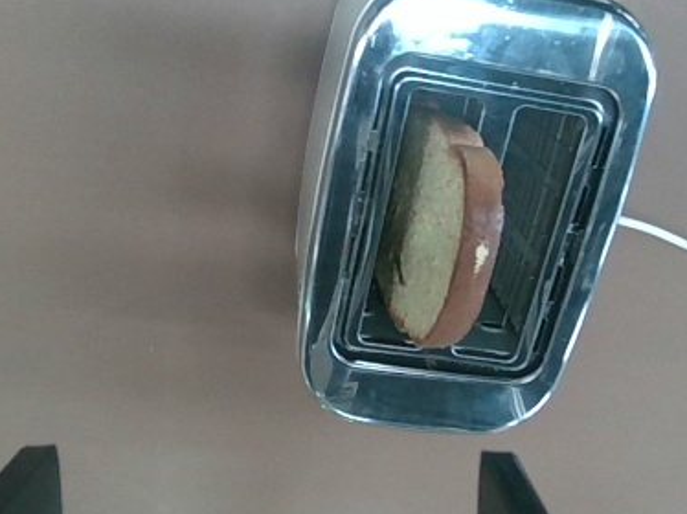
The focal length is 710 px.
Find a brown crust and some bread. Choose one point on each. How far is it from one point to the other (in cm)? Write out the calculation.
Brown crust: pixel (480, 167), depth ≈ 31.1 cm
Bread: pixel (443, 215), depth ≈ 32.8 cm
Gap in the image plane ≈ 2.5 cm
Depth gap = 32.8 - 31.1 = 1.7 cm
Total distance = √(gap in the image plane² + depth gap²) = √(2.5² + 1.7²) = 3.0 cm
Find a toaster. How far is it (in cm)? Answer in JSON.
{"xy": [537, 59], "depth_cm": 33.3}
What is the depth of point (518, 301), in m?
0.40
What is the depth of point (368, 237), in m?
0.36
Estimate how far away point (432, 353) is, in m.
0.39
